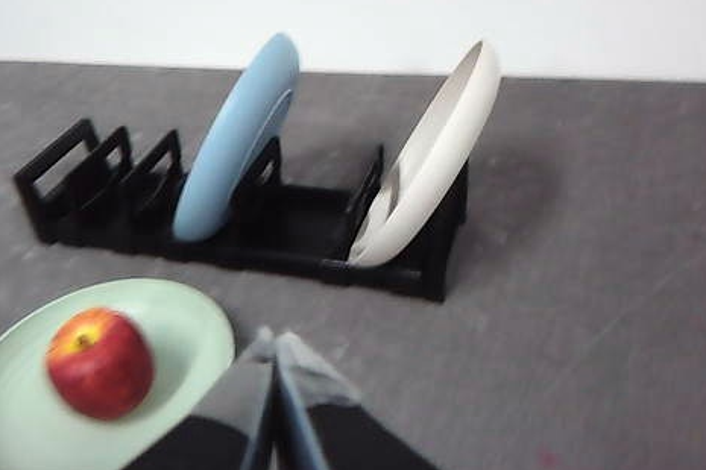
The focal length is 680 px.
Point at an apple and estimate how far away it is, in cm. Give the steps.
Position in the image: (97, 360)
Edges: (70, 319), (130, 409)
Span in pixels = √((130 − 70)² + (409 − 319)²) = 108 px
Physical span ≈ 7.6 cm
Depth = focal length × physical span / span in pixels = 680 × 7.6 / 108 = 47.9 cm
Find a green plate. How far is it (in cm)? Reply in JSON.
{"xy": [15, 434], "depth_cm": 49.4}
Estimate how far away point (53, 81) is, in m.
1.023
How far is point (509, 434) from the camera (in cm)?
43.9
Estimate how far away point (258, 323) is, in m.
0.551
